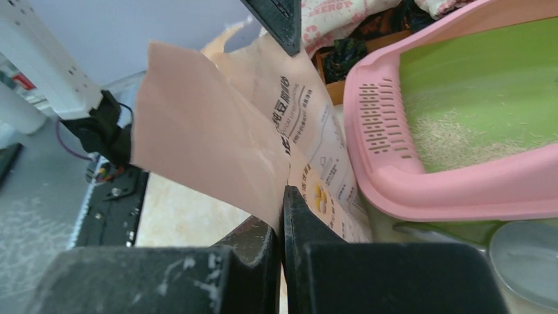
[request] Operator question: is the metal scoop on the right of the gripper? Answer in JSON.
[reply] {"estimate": true}
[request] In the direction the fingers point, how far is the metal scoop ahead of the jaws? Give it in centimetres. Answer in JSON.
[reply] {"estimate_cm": 3.0}
